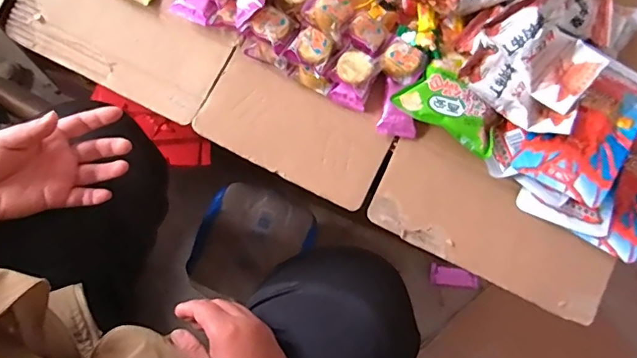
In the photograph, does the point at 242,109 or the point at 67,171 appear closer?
the point at 67,171

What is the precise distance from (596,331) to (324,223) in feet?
1.947

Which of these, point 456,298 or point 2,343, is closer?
point 2,343

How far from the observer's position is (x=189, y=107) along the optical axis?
542 millimetres

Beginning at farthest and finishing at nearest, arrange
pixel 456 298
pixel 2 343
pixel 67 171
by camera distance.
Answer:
pixel 456 298 > pixel 67 171 > pixel 2 343

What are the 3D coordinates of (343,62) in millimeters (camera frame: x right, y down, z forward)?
(29, -133, 511)

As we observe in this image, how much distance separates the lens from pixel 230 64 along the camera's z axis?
54.2 cm

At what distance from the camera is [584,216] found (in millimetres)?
500

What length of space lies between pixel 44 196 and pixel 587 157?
57.2 cm

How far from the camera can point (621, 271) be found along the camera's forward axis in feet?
3.312

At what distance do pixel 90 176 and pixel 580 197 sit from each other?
1.696 feet

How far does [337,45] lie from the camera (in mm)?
525

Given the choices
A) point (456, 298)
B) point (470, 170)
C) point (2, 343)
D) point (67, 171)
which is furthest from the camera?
point (456, 298)

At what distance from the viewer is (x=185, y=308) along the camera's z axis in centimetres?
43.6

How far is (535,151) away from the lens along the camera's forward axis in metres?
0.493

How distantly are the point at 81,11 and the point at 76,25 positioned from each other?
18 millimetres

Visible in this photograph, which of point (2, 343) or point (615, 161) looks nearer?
point (2, 343)

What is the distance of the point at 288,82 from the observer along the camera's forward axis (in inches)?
21.29

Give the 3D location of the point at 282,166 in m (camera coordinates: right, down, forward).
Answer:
(-0.042, -0.015, 0.525)

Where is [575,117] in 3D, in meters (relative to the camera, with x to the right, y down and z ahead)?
(0.284, -0.068, 0.489)

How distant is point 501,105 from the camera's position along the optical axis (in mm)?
496

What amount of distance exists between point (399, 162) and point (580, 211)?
0.211 m

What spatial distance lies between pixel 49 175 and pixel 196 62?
204 millimetres
